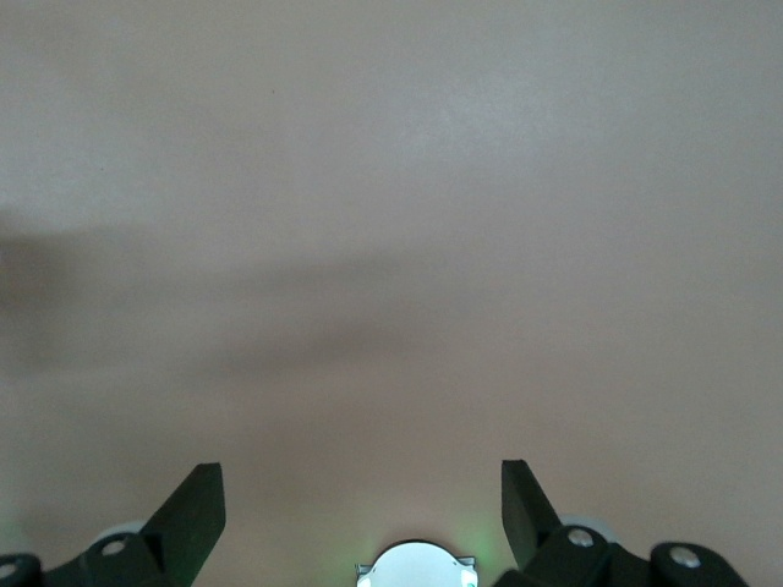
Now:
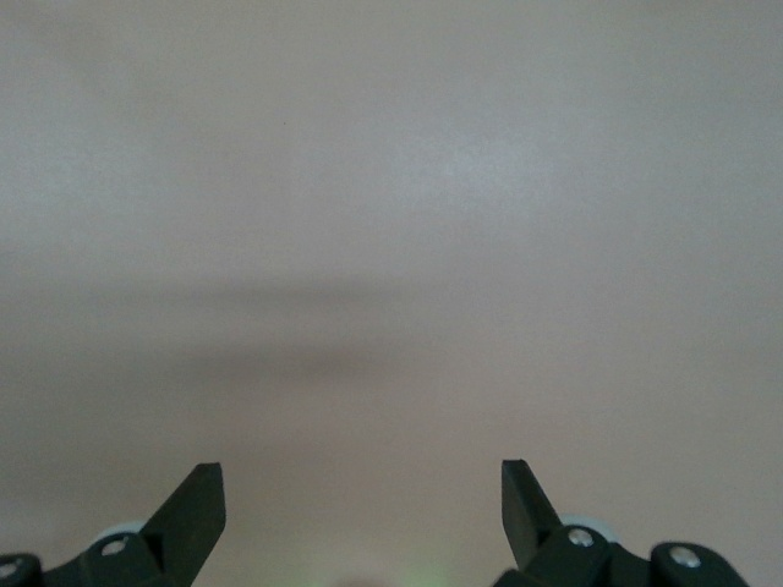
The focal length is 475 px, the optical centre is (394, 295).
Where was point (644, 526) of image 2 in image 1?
[685, 449]
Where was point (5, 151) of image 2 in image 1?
[9, 160]
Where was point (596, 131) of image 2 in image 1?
[595, 51]
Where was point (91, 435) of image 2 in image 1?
[138, 424]
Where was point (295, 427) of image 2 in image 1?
[328, 393]
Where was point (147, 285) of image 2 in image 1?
[166, 274]
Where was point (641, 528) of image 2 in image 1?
[683, 451]
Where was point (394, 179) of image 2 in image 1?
[392, 132]
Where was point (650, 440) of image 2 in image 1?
[684, 364]
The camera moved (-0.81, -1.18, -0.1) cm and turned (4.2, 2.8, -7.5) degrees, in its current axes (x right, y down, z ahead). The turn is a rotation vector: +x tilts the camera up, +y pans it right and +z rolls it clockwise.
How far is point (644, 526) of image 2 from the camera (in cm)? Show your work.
Match in image 1: (685, 449)
Lens distortion: small
Corrected for the turn = (685, 449) rotated by (-4.2, -2.8, 7.5) degrees = (637, 519)
Disparity in x = 637 - 644 = -7 px, too small to triangulate
Estimated depth ≈ 68.8 cm
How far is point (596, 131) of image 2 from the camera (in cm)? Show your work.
Match in image 1: (595, 51)
Lens distortion: small
Corrected for the turn = (595, 51) rotated by (-4.2, -2.8, 7.5) degrees = (589, 123)
Disparity in y = 123 - 131 = -8 px, too small to triangulate
Estimated depth ≈ 59.2 cm
